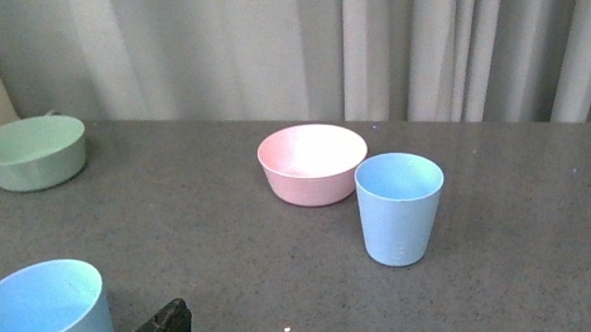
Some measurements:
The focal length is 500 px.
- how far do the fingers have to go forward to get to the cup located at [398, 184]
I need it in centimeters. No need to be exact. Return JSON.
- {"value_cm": 35}
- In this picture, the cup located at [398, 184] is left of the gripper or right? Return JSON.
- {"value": "right"}
